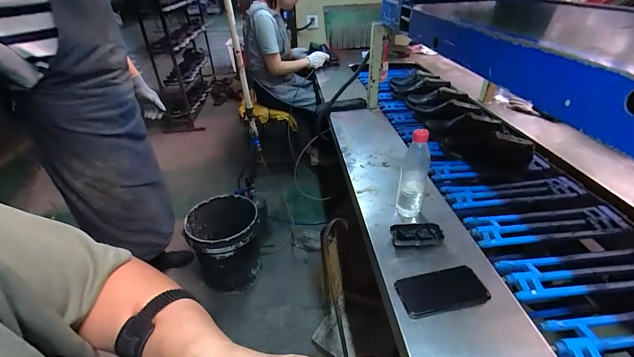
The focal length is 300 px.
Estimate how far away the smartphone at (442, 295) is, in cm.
57.8
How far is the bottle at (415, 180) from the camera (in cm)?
70.9
